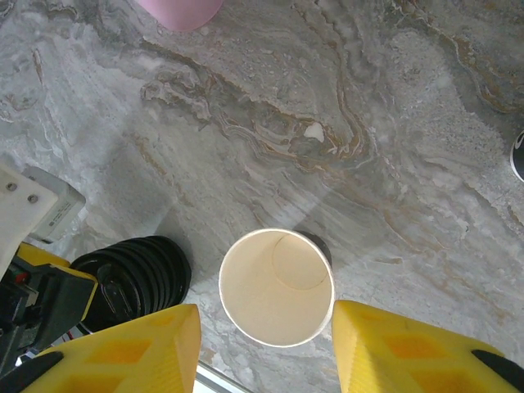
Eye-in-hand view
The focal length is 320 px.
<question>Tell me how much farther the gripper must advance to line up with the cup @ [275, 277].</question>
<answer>About 204 millimeters along the axis.</answer>
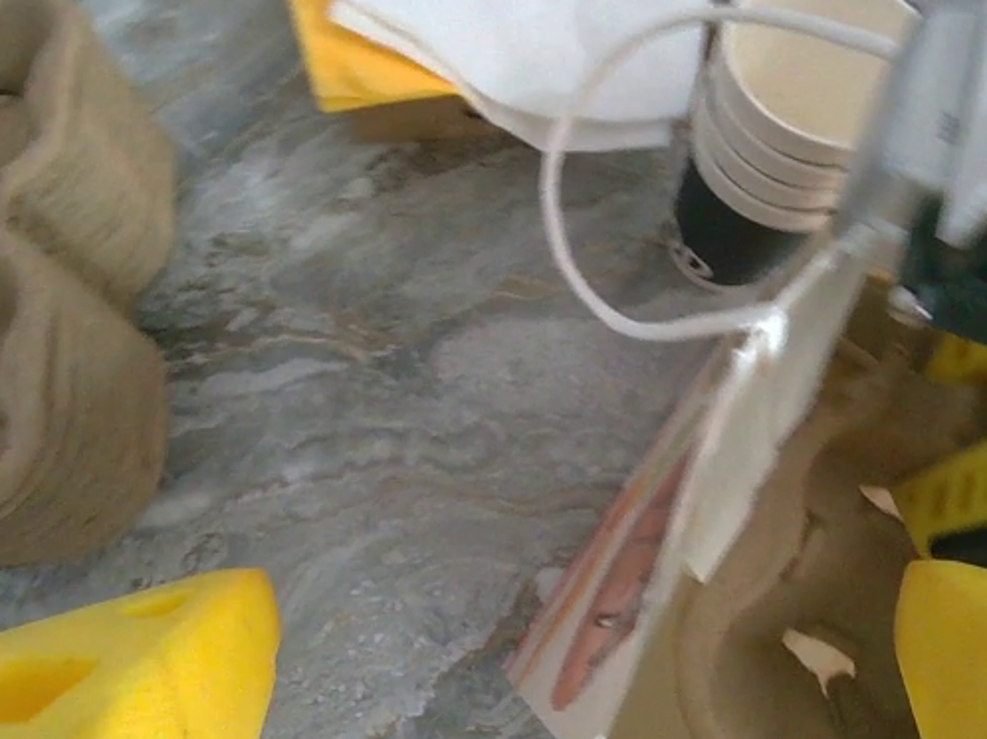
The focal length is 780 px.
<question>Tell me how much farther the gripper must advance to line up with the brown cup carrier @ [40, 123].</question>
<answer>About 203 millimeters along the axis.</answer>
